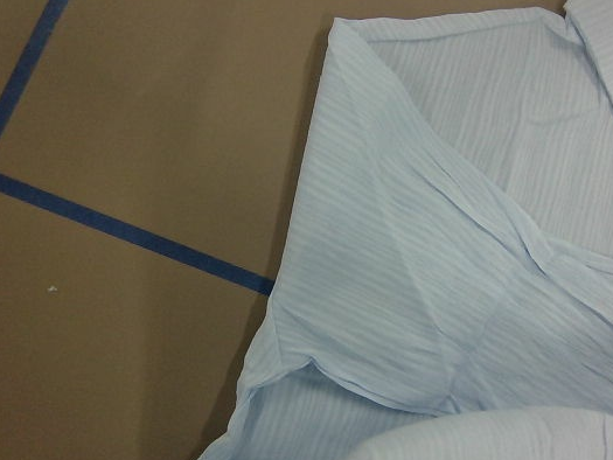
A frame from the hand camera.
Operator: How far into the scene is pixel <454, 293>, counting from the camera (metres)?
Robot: The depth is 0.355 metres.
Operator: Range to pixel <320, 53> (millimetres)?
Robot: It's 358 millimetres away.
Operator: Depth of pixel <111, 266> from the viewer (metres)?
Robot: That's 0.319 metres.
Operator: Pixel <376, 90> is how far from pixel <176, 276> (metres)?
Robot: Around 0.177 metres.
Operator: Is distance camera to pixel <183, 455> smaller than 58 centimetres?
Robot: Yes.
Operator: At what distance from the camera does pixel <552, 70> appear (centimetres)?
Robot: The camera is 38.8 centimetres from pixel <552, 70>.
